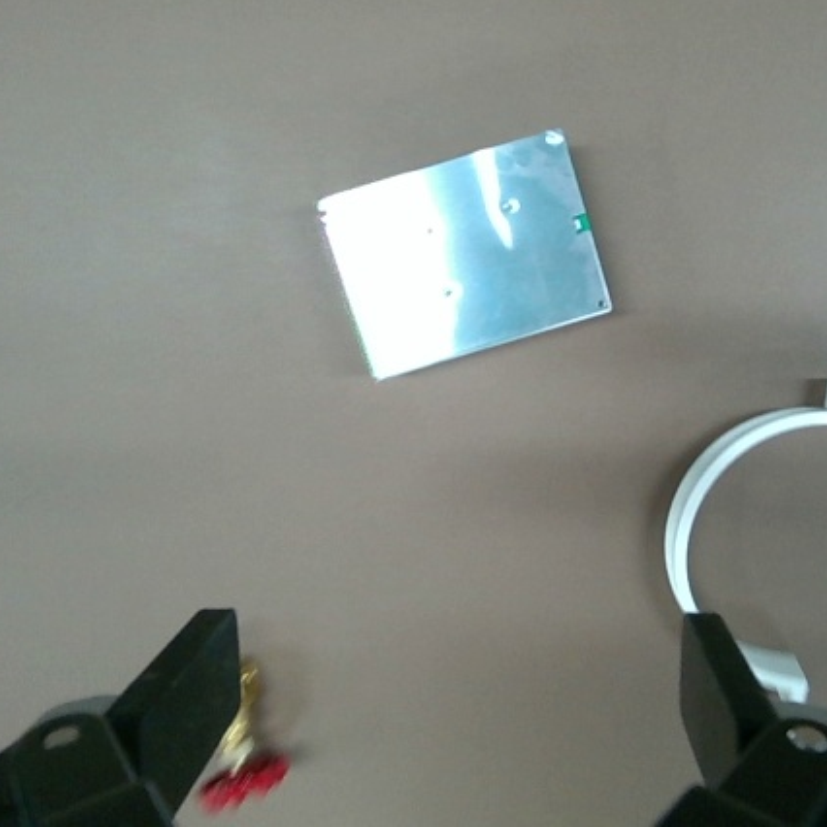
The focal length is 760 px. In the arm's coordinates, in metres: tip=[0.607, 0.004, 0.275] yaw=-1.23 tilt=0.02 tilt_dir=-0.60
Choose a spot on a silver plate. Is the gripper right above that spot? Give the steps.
Silver plate: pixel (464, 255)
Where the gripper would land: (483, 438)
Offset right in the image: about -0.007 m
Offset up in the image: about 0.104 m
Image right, in the arm's axes = (cos(yaw), sin(yaw)) = (cos(-1.23), sin(-1.23)) = (0.334, -0.942)
Image up, in the arm's axes = (-sin(yaw), cos(yaw)) = (0.942, 0.334)
Move = offset right * image right + offset up * image up = -0.007 * (0.334, -0.942) + 0.104 * (0.942, 0.334) = (0.096, 0.041) m
Goal = tip + move = (0.607, 0.004) + (0.096, 0.041) = (0.703, 0.045) m
Length of the move = sqrt(0.096^2 + 0.041^2) = 0.104 m
Lined up (within 0.02 m)? 0.104 >= 0.02, so no
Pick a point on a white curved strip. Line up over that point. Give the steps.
White curved strip: pixel (779, 670)
Where the gripper would land: (483, 438)
Offset right in the image: about 0.172 m
Offset up in the image: about -0.140 m
Image right, in the arm's axes = (cos(yaw), sin(yaw)) = (cos(-1.23), sin(-1.23)) = (0.334, -0.942)
Image up, in the arm's axes = (-sin(yaw), cos(yaw)) = (0.942, 0.334)
Move = offset right * image right + offset up * image up = 0.172 * (0.334, -0.942) + (-0.140) * (0.942, 0.334) = (-0.074, -0.209) m
Goal = tip + move = (0.607, 0.004) + (-0.074, -0.209) = (0.533, -0.205) m
Length of the move = sqrt((-0.074)^2 + (-0.209)^2) = 0.222 m
Lined up before moving (within 0.02 m)? 0.222 >= 0.02, so no
